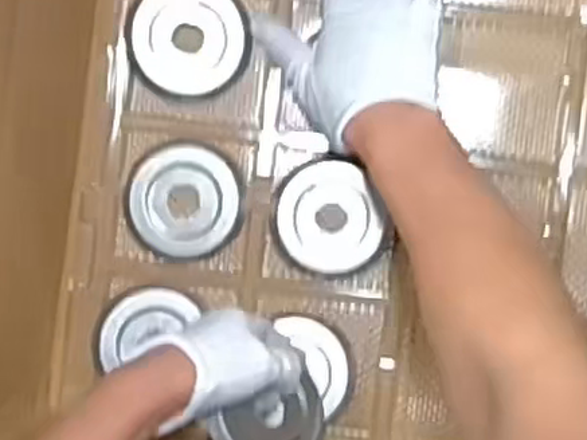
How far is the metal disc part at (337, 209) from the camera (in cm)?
59.9
